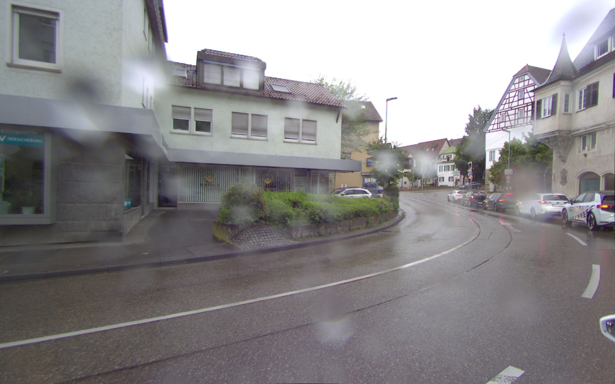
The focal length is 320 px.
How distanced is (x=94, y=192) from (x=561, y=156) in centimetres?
2945

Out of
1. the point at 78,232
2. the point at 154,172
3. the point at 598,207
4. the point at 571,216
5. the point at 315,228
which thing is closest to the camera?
the point at 78,232

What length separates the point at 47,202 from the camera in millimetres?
8082

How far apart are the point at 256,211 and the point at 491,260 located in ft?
21.1

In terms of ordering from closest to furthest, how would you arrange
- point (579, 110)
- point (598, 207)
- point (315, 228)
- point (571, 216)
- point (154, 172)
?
point (315, 228)
point (598, 207)
point (571, 216)
point (154, 172)
point (579, 110)

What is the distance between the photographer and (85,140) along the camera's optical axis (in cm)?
850

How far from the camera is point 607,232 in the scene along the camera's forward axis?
12.2 metres

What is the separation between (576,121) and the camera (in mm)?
21956

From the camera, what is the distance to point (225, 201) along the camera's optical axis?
988 centimetres

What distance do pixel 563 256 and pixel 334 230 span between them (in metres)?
6.81

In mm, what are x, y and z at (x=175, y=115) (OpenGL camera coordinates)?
(-7539, 4267, -17673)

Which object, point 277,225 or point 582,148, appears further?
point 582,148

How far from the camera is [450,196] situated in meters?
39.1

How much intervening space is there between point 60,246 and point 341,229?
8.75m

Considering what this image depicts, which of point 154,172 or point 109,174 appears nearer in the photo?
point 109,174

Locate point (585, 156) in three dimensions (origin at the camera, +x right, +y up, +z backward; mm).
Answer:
(18800, 2469, -21510)

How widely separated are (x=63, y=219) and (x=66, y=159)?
1.51m

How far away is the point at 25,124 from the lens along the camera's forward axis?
25.4 feet

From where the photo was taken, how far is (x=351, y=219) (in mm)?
13174

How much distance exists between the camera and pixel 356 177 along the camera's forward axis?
113 ft

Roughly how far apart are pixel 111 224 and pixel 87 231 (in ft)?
1.87

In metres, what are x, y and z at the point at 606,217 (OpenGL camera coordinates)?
(11.31, -0.85, -12.03)

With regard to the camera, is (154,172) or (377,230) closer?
(377,230)
